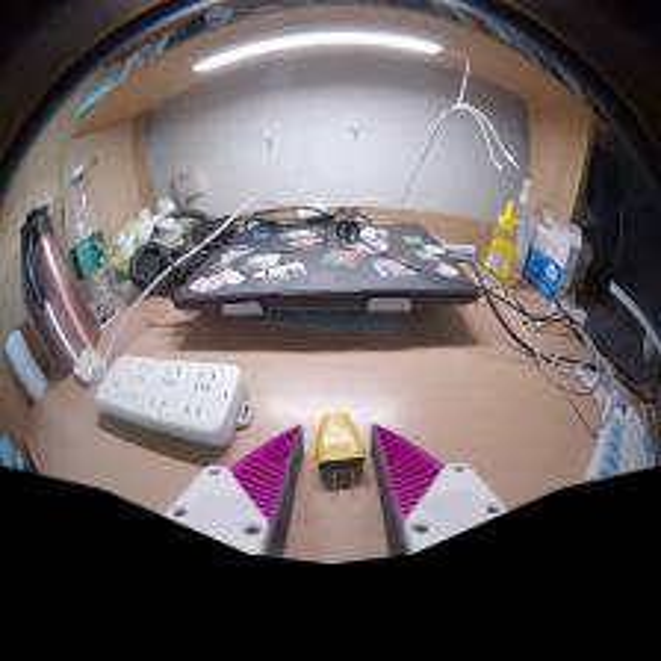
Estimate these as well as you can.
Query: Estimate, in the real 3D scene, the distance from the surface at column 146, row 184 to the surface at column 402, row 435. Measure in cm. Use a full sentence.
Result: The vector from the surface at column 146, row 184 to the surface at column 402, row 435 has a length of 81.6 cm.
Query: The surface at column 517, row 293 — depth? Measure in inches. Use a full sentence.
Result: The camera sees the surface at column 517, row 293 at a depth of 14.3 in.
